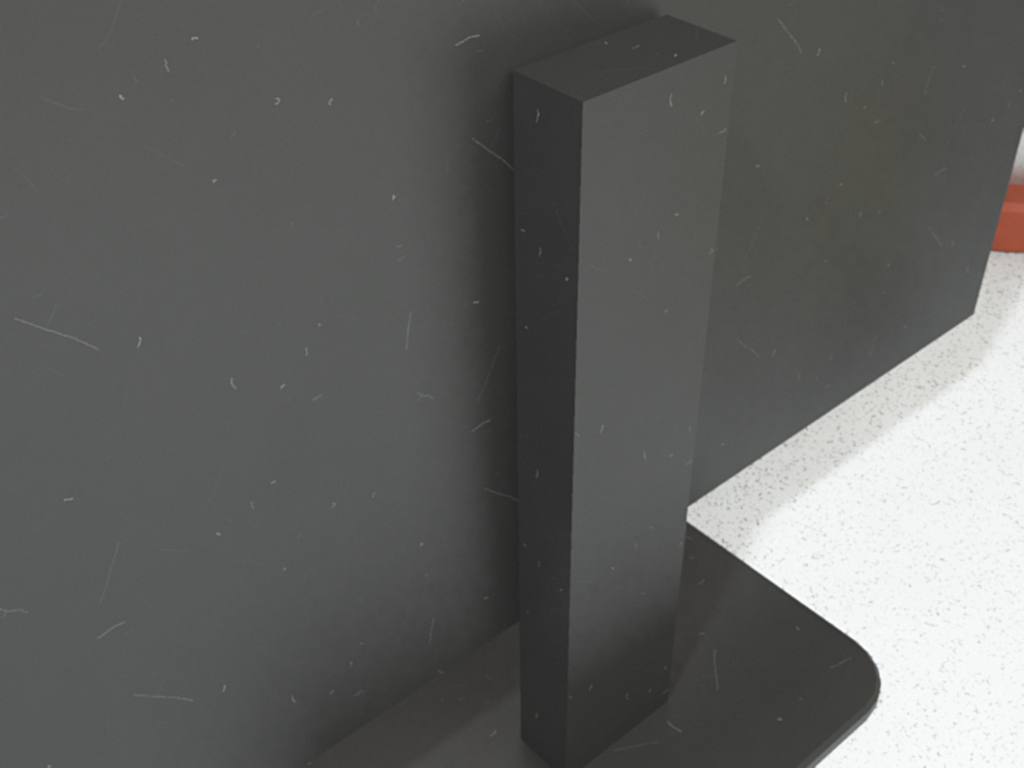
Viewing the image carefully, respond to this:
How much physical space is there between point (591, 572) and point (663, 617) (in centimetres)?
6.3

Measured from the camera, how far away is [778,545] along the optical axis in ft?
1.836

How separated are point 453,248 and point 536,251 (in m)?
0.023

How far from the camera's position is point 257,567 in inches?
12.79

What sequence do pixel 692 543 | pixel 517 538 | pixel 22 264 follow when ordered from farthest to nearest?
pixel 692 543, pixel 517 538, pixel 22 264

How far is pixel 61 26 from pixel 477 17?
10.1cm

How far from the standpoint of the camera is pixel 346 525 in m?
0.341

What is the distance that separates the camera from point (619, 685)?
443 mm

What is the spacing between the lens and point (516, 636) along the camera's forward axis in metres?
0.506

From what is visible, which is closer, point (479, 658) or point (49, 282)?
point (49, 282)

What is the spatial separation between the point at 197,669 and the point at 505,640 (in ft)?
0.646

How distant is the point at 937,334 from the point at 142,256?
40.5 centimetres

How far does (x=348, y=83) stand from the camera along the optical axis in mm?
271

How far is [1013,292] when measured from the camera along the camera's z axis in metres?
0.723

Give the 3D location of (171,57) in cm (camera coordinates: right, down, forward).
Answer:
(-6.7, -6.4, 24.0)

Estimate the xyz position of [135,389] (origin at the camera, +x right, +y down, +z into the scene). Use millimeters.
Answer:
(-84, 1, 271)

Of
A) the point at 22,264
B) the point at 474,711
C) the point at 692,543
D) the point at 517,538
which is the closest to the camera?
the point at 22,264

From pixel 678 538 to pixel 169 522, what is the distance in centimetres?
18.9

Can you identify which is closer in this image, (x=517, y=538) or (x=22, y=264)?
(x=22, y=264)

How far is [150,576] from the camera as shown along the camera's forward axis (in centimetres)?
30.0

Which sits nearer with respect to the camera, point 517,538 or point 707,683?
point 517,538

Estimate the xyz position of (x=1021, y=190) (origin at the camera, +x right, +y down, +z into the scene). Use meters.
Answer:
(0.314, -0.119, 0.750)

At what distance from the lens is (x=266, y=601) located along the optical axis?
1.094ft
